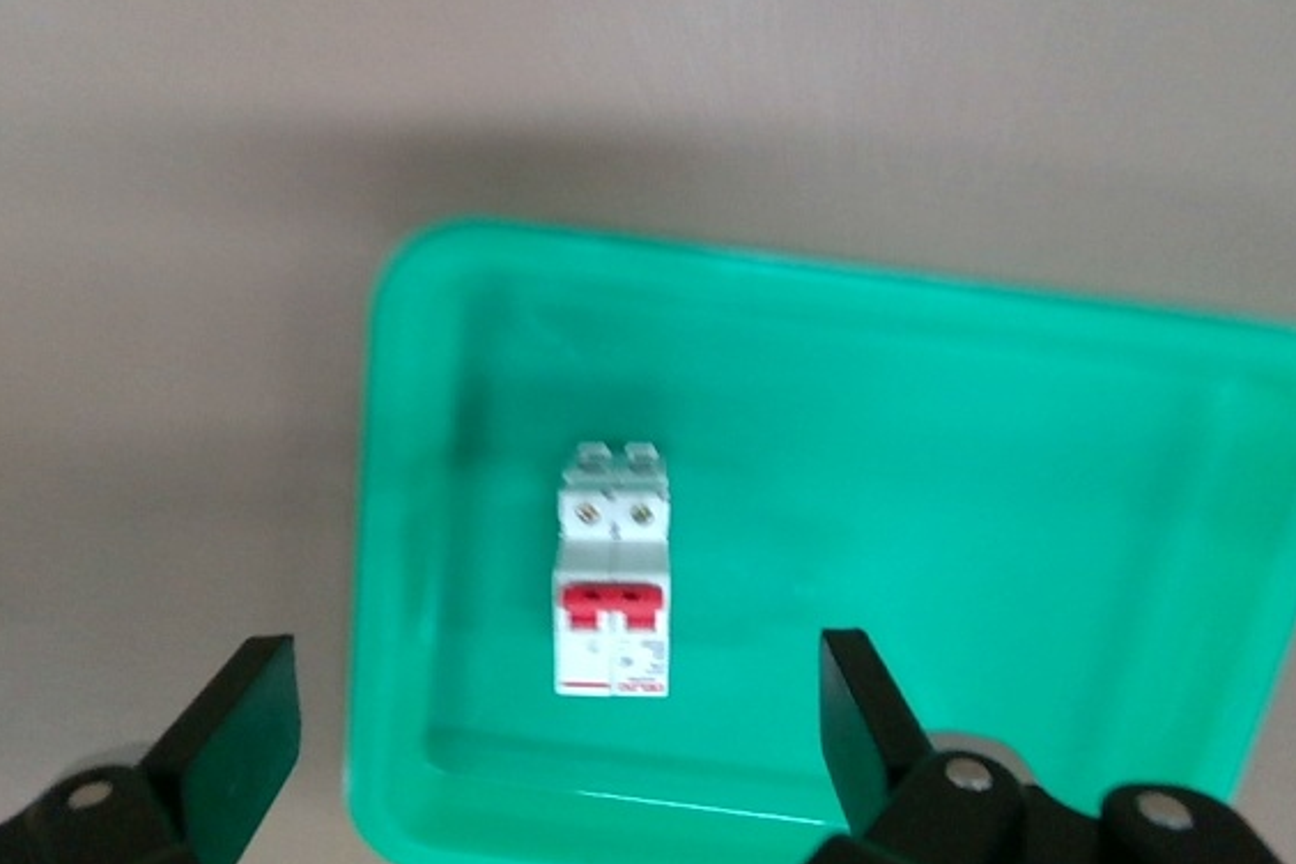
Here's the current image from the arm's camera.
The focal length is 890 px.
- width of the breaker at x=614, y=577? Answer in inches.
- 1.4 inches.
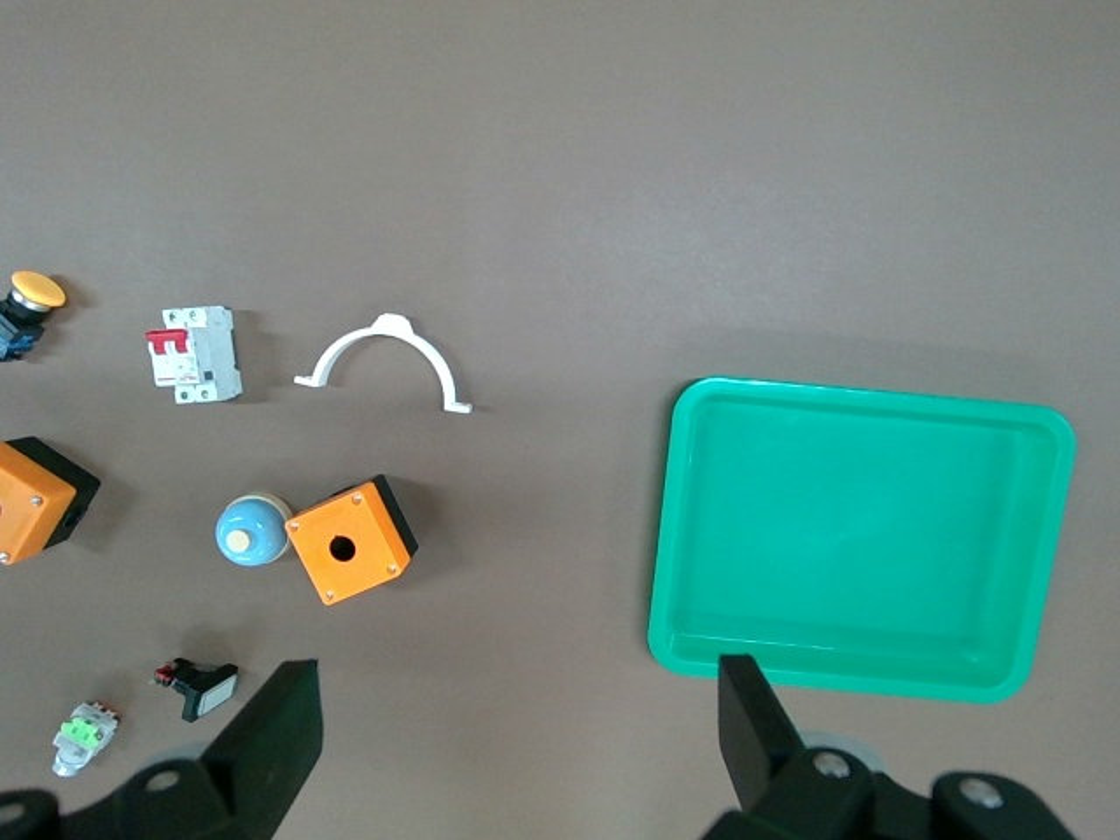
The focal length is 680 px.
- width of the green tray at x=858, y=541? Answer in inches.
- 12.8 inches.
